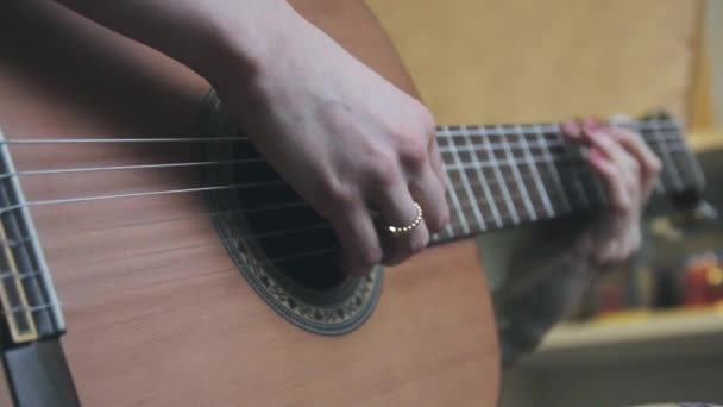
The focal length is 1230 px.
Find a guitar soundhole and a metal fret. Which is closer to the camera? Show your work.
Guitar soundhole: at (281, 237), depth ≈ 58.1 cm
Metal fret: at (454, 198), depth ≈ 65.2 cm
Depths: 58.1 < 65.2
Closer: guitar soundhole
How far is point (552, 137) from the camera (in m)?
0.747
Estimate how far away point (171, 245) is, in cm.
53.7
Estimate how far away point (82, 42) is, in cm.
53.9
